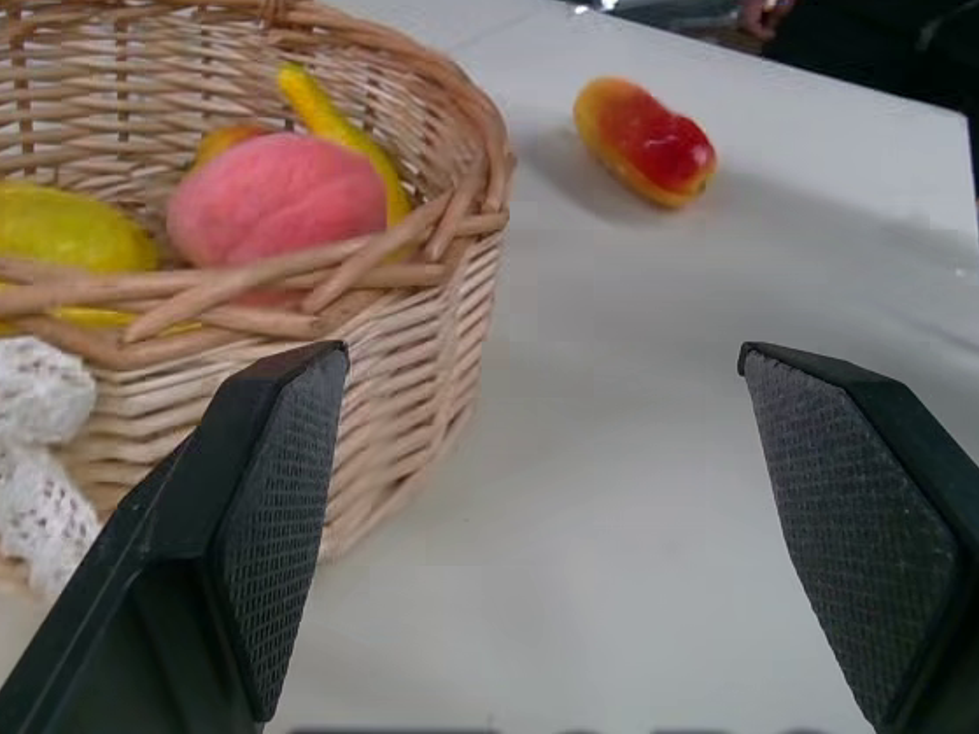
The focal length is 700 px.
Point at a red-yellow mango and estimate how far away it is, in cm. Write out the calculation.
Pixel: (643, 139)
Opposite edges: (617, 178), (664, 106)
Size in pixels = √((664 − 617)² + (178 − 106)²) = 86 px
Real size ≈ 4.7 cm
Depth = focal length × real size / size in pixels = 700 × 4.7 / 86 = 38.3 cm
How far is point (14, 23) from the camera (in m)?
0.226
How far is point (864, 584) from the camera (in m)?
0.072
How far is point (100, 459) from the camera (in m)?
0.131
